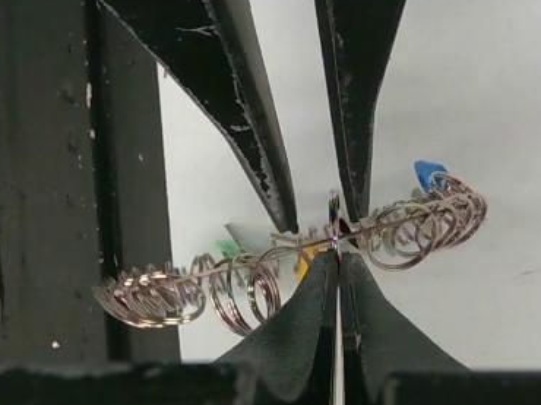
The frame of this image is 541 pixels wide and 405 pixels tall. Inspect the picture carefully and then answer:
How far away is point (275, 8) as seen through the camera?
371 millimetres

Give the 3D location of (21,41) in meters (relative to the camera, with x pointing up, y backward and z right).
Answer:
(0.101, -0.377, -0.154)

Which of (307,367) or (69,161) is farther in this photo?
(69,161)

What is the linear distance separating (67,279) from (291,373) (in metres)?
0.322

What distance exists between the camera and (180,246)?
0.367 metres

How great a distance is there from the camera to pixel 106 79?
1.240ft

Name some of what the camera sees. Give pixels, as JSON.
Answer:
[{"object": "keyring", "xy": [163, 293]}]

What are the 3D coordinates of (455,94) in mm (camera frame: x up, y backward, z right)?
(71, -361, 121)

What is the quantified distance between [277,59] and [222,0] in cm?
27.2

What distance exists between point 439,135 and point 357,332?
29.5 centimetres

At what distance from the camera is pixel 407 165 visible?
0.360 m

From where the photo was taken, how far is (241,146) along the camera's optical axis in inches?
5.20

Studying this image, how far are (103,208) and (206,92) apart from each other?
0.888 ft

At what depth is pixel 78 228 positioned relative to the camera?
37.0cm

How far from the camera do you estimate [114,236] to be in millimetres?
372

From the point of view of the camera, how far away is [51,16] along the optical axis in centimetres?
37.6
